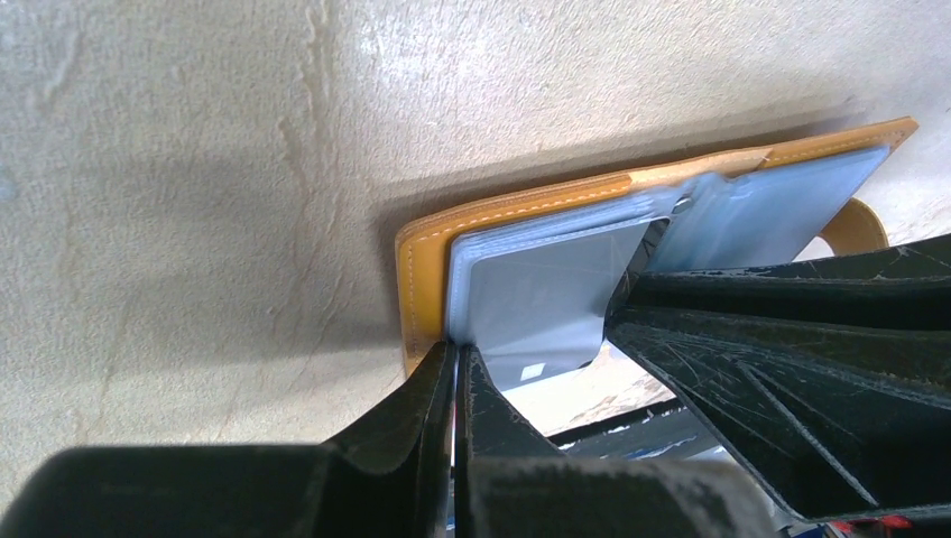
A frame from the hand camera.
distance from camera to the open card holder at [417, 269] (metres) = 0.114
the open card holder at [417, 269] lateral offset from jaws (metres; positive means right) = -0.007
